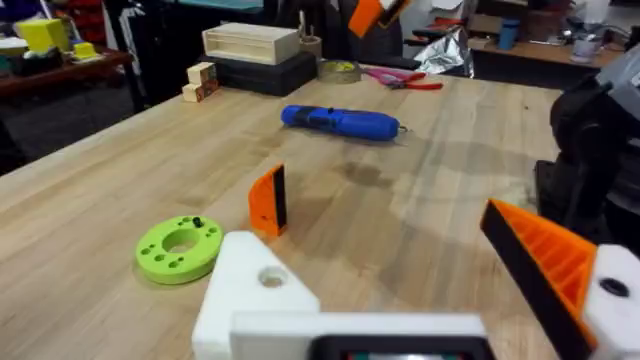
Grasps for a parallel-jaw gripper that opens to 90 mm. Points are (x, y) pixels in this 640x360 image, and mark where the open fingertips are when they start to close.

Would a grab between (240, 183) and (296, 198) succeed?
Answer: Yes

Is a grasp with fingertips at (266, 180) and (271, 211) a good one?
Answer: Yes

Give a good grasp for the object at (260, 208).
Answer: [[241, 193], [294, 192]]

